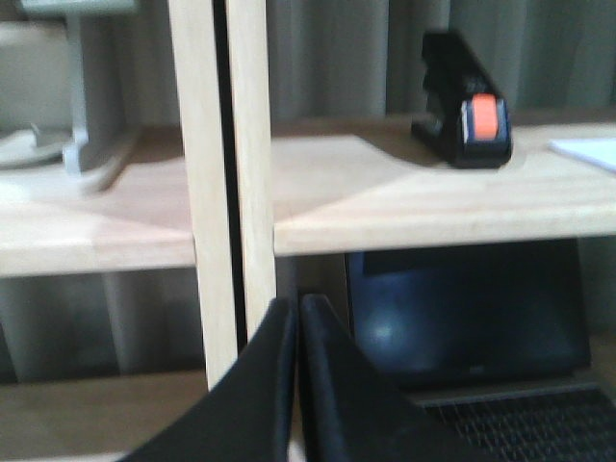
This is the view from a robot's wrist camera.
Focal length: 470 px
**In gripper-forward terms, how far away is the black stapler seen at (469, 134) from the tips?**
24.1 centimetres

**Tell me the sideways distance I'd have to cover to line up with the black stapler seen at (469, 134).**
right: 13.2 centimetres

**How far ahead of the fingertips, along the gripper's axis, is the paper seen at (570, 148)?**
27.6 centimetres

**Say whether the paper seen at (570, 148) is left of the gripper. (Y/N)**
N

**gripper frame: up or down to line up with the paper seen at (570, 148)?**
down

